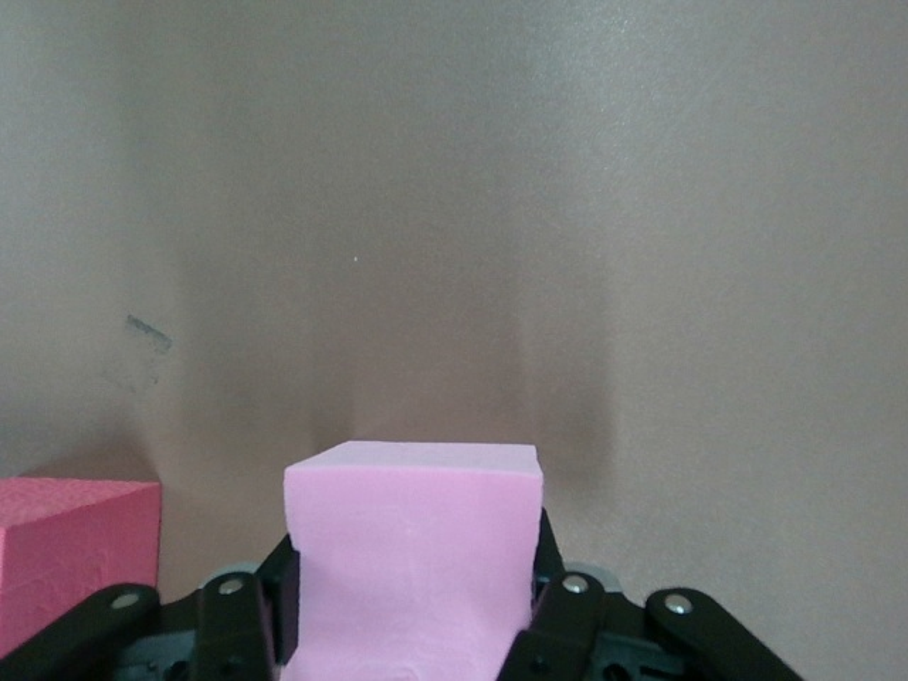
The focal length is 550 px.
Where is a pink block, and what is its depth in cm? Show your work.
Pixel: (414, 535)
Edges: (303, 560), (531, 563)
Apparent span = sqrt((531 - 303)**2 + (563 - 560)**2) = 228 px
Physical span ~ 5.3 cm
Depth = focal length * physical span / apparent span = 550 * 5.3 / 228 = 12.8 cm
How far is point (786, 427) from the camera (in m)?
0.172
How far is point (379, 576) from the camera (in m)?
0.128
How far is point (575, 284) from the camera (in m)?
0.181
